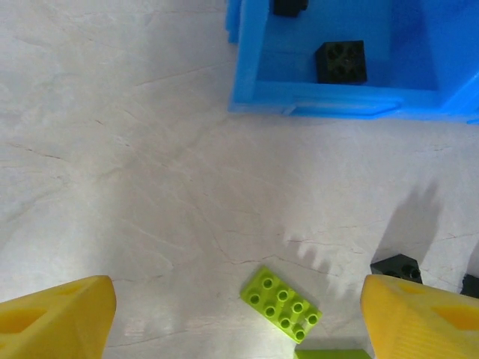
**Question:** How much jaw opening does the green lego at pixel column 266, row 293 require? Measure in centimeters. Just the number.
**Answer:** 3.0

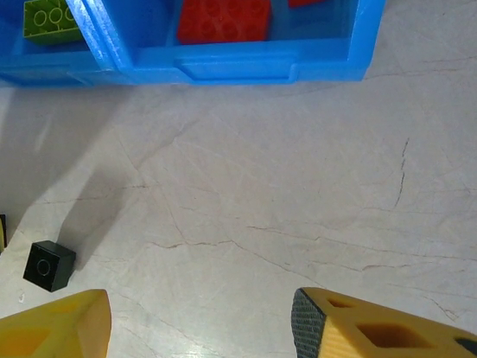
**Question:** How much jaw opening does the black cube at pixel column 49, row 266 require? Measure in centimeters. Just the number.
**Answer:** 3.6

